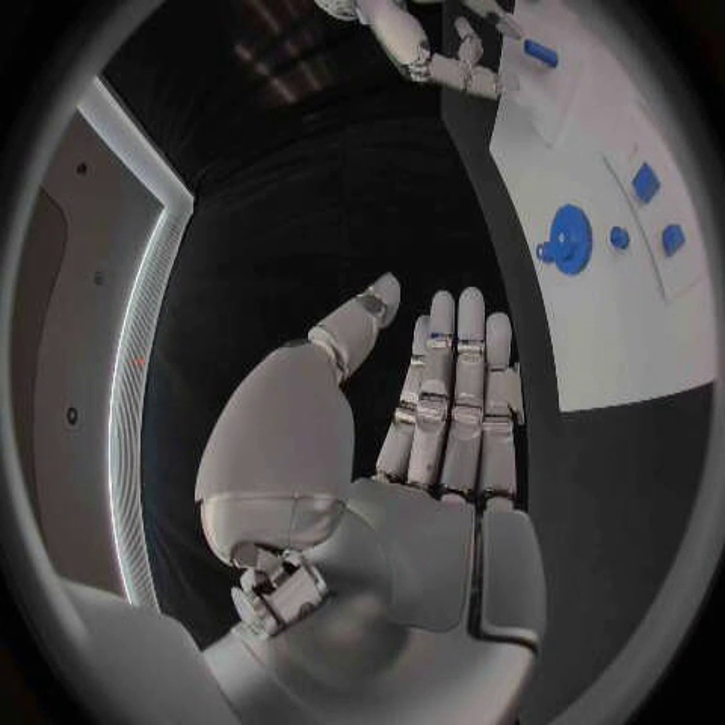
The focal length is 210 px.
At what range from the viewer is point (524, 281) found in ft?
0.885

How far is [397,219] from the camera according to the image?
0.553m

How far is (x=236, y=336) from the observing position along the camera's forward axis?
67.1cm

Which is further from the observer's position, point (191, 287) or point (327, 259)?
point (191, 287)

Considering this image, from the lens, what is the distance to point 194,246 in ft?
3.000

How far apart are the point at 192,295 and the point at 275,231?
56.6cm

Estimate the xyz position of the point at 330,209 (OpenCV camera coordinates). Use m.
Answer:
(-0.127, -0.427, 0.648)

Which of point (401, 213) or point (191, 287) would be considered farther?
point (191, 287)

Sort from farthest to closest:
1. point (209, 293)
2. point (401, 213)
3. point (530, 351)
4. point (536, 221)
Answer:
point (209, 293) → point (401, 213) → point (530, 351) → point (536, 221)

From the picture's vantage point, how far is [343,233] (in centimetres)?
61.0

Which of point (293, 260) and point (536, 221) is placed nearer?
point (536, 221)

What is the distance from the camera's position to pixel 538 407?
0.250m

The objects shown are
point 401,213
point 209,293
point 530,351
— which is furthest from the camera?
point 209,293

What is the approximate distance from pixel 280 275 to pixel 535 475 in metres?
0.807

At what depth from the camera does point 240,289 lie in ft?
2.323

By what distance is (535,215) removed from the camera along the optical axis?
19.1cm

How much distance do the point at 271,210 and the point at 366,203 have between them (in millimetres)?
451

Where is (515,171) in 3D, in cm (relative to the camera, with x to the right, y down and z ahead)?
(22.5, -22.6, 20.7)

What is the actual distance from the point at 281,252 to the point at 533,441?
83.1cm

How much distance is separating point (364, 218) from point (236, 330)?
556 millimetres

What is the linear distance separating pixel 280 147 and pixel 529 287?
127.7 centimetres

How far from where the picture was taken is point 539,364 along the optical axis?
24.6 cm

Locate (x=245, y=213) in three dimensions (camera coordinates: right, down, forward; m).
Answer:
(-0.590, -0.575, 0.811)
